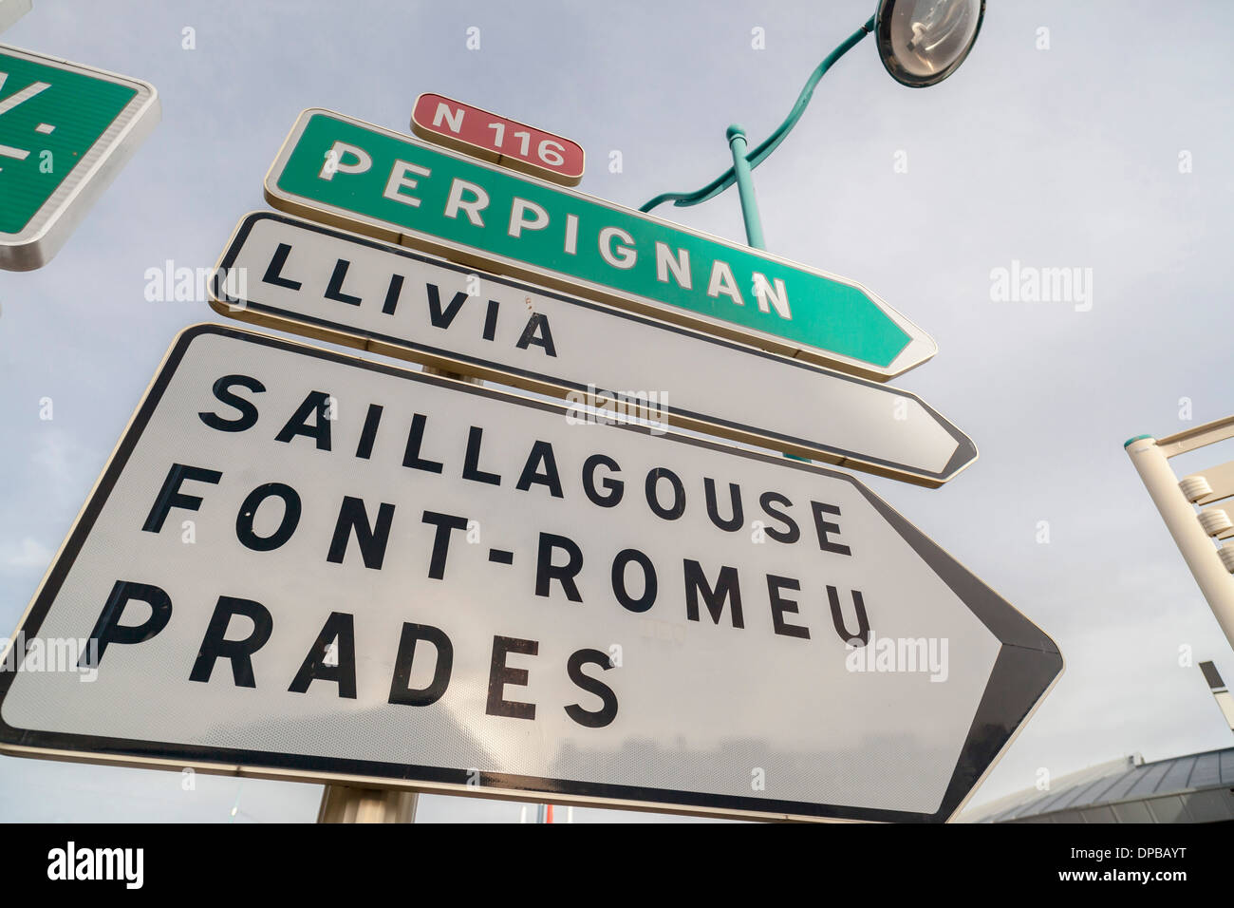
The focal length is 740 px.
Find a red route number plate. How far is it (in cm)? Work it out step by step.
Location: (497, 139)
Edges: (412, 110), (581, 168)
Size in the image = √((581 − 412)² + (168 − 110)²) = 179 px
Actual size ≈ 48.6 cm
Depth = focal length × actual size ÷ size in the image = 740 × 48.6 ÷ 179 = 200.9 cm
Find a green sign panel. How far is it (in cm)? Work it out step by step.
Location: (581, 243)
Edges: (280, 155), (932, 352)
Size in the image = √((932 − 280)² + (352 − 155)²) = 681 px
Actual size ≈ 160.2 cm
Depth = focal length × actual size ÷ size in the image = 740 × 160.2 ÷ 681 = 174.1 cm
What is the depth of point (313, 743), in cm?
94.9
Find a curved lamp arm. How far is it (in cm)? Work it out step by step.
Location: (769, 140)
Edges: (638, 209), (872, 28)
Size in the image = √((872 − 638)² + (209 − 28)²) = 296 px
Actual size ≈ 121.4 cm
Depth = focal length × actual size ÷ size in the image = 740 × 121.4 ÷ 296 = 303.5 cm
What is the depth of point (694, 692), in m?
1.144
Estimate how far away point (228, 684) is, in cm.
95.3
